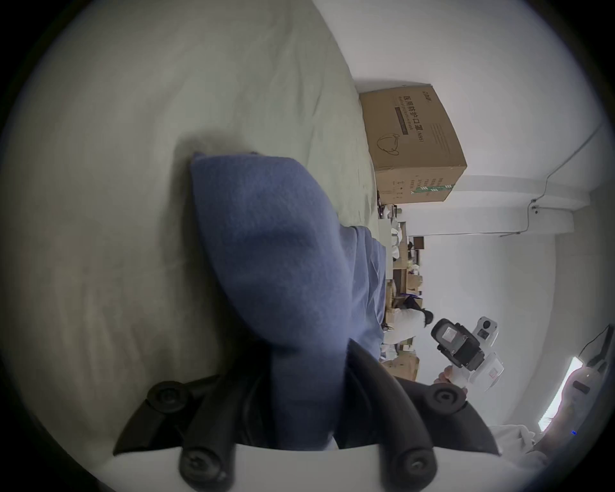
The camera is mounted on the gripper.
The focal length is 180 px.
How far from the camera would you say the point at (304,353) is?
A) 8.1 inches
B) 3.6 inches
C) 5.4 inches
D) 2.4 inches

D

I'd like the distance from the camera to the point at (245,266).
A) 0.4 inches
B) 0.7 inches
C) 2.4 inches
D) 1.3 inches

C

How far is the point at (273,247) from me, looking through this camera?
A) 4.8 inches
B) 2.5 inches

B

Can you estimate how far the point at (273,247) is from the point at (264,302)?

0.8 inches

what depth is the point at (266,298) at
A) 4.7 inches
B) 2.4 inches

B

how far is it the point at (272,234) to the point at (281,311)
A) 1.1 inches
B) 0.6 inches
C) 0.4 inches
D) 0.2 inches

A

